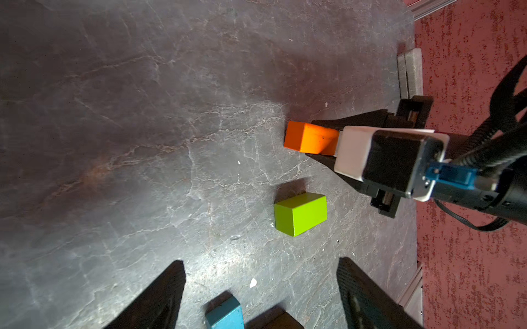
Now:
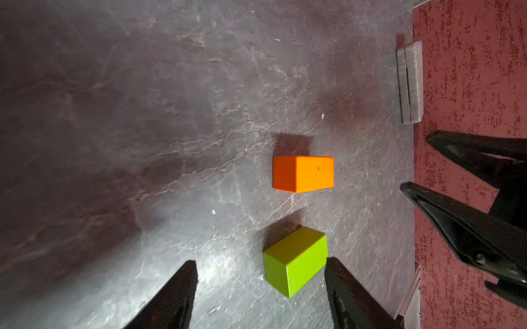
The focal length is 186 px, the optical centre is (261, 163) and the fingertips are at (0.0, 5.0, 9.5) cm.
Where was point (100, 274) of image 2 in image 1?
[166, 186]
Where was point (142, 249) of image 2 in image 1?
[191, 176]
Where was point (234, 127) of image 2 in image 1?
[256, 102]
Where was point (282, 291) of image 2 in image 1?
[288, 233]
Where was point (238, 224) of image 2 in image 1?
[256, 176]
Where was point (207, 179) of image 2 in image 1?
[235, 137]
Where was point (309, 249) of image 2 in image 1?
[311, 202]
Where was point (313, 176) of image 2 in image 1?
[317, 142]
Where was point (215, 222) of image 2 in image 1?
[240, 171]
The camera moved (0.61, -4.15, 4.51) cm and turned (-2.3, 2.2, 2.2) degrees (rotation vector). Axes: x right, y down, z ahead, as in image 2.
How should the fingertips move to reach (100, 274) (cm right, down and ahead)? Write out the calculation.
Same point in image 1: (166, 186)
Lens distortion: small
Without the rotation = (166, 186) rotated by (2.3, -2.2, -2.2) degrees = (158, 183)
Shift in y = 183 − 274 = -91 px
Pixels from centre = 183 − 163 = 20 px
Depth = (focal length × move down − pixels from centre × move ahead) ÷ shift = (186 × (-4.15) − 20 × 4.51) ÷ (-91) = (-771.9 − 90.2) ÷ (-91) = -862.1 ÷ (-91) = 9.5 cm
Right of the camera ≈ -8.3 cm
Down from the camera ≈ 5.3 cm
Offset = (right, down, depth) − fingertips = (-8.3, 5.3, 9.5) − (0.0, 5.0, 9.5) = (-8.3, 0.3, 0.0) cm
Between the fingers? no
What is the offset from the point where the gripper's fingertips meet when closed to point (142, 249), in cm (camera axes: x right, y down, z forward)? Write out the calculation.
Same point in image 1: (191, 176)
Lens distortion: small
Without the rotation = (191, 176) rotated by (2.3, -2.2, -2.2) degrees = (183, 172)
Shift in y = 172 − 249 = -77 px
Pixels from centre = 172 − 163 = 9 px
Depth = (focal length × move down − pixels from centre × move ahead) ÷ shift = (186 × (-4.15) − 9 × 4.51) ÷ (-77) = (-771.9 − 40.59) ÷ (-77) = -812.49 ÷ (-77) = 10.6 cm
Right of the camera ≈ -6.8 cm
Down from the camera ≈ 4.6 cm
Offset = (right, down, depth) − fingertips = (-6.8, 4.6, 10.6) − (0.0, 5.0, 9.5) = (-6.8, -0.4, 1.1) cm
Between the fingers? no
